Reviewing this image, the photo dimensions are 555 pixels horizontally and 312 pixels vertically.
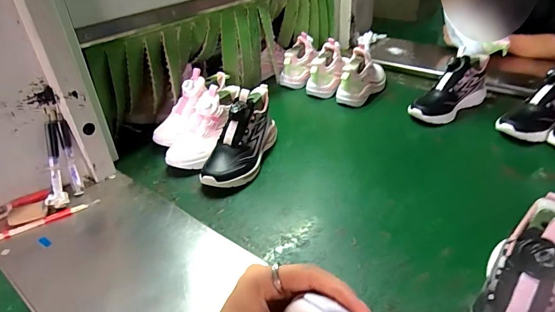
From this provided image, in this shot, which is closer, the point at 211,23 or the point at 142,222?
the point at 142,222

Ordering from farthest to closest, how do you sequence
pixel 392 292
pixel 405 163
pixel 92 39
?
pixel 405 163 > pixel 92 39 > pixel 392 292

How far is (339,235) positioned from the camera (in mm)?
588

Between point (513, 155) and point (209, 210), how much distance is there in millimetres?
612

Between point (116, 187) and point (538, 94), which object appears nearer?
point (116, 187)

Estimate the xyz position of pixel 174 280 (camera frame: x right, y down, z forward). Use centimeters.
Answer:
(-13.9, 16.9, 50.2)

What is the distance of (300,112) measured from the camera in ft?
3.18

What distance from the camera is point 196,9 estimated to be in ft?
2.52

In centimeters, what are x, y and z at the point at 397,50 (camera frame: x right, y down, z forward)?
(37.4, -32.8, 116.3)

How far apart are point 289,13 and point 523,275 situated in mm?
841

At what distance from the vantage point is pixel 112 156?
0.75 meters

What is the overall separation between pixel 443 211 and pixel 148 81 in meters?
0.63

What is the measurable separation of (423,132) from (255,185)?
425mm

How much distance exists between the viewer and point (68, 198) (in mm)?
640

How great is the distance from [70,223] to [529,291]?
0.64 meters

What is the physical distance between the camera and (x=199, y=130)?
2.493 feet

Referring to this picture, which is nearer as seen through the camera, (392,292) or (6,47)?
(392,292)

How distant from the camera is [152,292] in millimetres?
488

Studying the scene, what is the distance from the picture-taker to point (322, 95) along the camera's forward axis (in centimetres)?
99.7

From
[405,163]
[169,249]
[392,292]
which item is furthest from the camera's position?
[405,163]

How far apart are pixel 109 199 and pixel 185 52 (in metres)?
0.34

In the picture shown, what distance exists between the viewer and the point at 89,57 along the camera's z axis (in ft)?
2.18

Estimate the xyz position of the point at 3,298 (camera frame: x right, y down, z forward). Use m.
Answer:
(-0.887, 0.461, 1.207)
